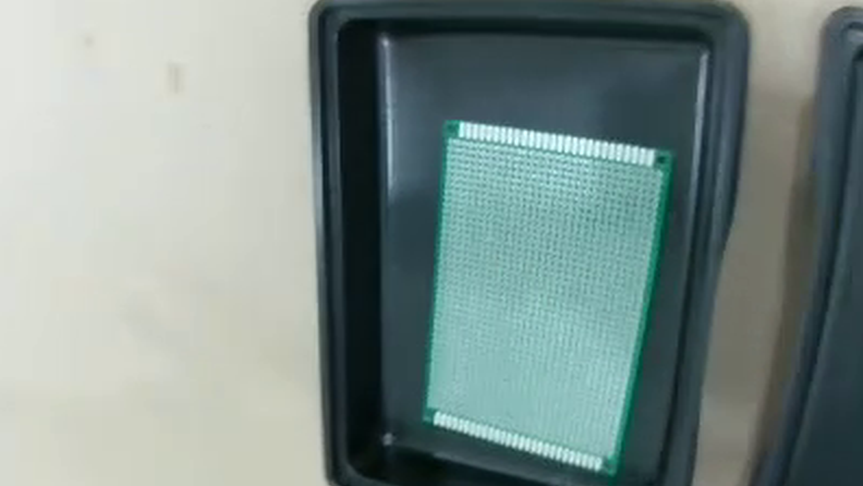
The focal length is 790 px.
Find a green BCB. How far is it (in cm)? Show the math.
Location: (552, 293)
Edge pixels: (435, 284), (649, 314)
Size in the image = sqrt((649 - 435)**2 + (314 - 284)**2) = 216 px
Real size ~ 7.9 cm
Depth = focal length * real size / size in the image = 790 * 7.9 / 216 = 28.9 cm
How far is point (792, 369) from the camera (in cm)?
21.3
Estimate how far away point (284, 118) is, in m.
0.30
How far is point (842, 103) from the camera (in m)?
0.18
